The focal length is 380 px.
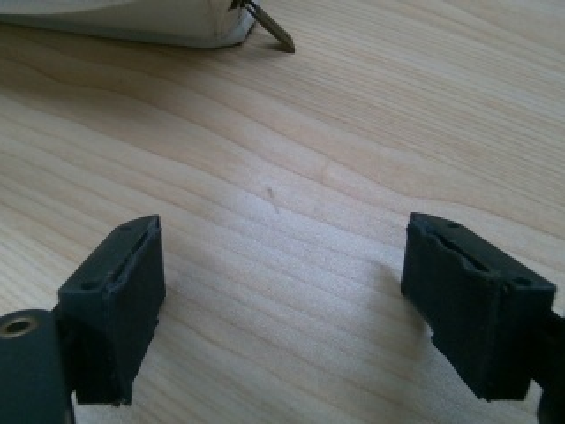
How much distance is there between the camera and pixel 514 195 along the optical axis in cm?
13.0

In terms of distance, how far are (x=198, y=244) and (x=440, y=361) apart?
7.2 cm

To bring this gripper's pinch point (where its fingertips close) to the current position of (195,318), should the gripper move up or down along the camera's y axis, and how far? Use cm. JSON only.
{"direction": "down", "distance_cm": 2.0}

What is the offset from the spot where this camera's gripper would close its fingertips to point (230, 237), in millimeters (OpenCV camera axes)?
(-15, -1, 1)

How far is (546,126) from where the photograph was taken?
0.15 m

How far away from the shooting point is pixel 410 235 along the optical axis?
0.298ft

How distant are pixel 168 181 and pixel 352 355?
76mm

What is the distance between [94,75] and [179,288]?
0.10m

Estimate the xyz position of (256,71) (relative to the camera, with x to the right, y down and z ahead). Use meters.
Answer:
(-0.010, -0.056, 0.152)

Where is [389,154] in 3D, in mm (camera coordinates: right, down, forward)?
(36, -20, 135)

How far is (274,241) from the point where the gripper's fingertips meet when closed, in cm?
0.2

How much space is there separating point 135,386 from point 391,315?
69 mm

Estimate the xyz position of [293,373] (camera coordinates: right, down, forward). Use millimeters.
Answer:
(3, 40, 96)

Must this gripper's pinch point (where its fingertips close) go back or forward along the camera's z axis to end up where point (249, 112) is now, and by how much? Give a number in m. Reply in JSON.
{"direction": "forward", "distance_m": 0.027}

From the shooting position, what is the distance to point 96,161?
0.407 ft

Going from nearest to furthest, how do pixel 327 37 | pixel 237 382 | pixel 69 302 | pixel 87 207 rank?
pixel 69 302
pixel 237 382
pixel 87 207
pixel 327 37

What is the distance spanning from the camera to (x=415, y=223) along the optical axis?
0.296 feet

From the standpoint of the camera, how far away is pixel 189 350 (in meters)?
0.10

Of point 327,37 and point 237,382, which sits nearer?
point 237,382

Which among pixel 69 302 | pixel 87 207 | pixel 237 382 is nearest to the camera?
pixel 69 302

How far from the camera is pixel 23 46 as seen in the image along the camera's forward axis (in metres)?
0.15

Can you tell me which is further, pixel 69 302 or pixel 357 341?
pixel 357 341

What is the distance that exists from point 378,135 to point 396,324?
0.218ft

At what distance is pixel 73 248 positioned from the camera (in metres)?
0.11

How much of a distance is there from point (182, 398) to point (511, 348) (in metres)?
0.07

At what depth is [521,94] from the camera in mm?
154

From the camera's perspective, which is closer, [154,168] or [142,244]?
[142,244]
